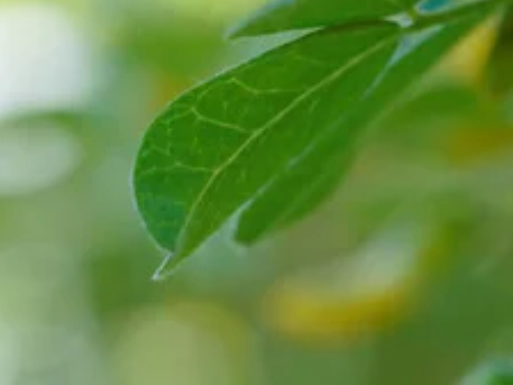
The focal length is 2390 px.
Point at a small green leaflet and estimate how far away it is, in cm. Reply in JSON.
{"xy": [248, 131], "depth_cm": 15.8}
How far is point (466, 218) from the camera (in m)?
0.269
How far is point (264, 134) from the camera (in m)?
0.159
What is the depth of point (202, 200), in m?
0.156
